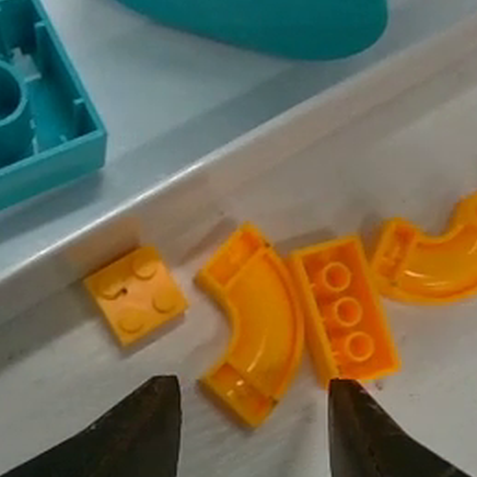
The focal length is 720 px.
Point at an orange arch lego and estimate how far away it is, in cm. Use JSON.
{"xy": [244, 277], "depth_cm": 15.7}
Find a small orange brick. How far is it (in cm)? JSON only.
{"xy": [137, 295], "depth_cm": 14.8}
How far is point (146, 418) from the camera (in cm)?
11.7
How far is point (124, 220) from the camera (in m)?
0.126
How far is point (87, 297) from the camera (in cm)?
15.4
